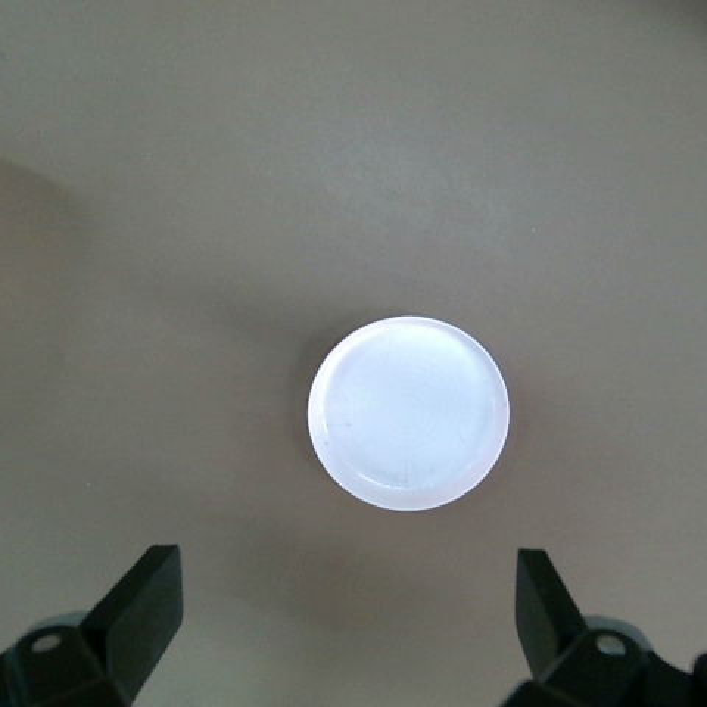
(1) From the wrist camera view, is the plate seen at (410, 404) on the gripper's left side? True or false?
Solution: false
(2) Along the viewing direction, how far away is the plate seen at (410, 404)?
Solution: About 532 mm.
